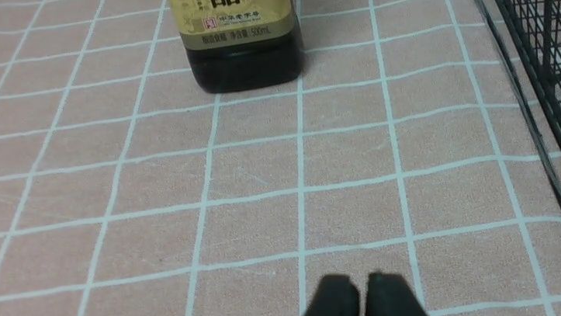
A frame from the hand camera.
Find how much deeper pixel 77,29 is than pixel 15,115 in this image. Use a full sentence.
Compared with pixel 15,115, pixel 77,29 is farther from the lens by 6.8 cm.
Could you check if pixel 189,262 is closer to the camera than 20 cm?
No
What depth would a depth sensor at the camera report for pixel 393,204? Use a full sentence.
The depth at pixel 393,204 is 31.8 cm.
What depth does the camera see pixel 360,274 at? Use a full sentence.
Pixel 360,274 has a depth from the camera of 29.2 cm.
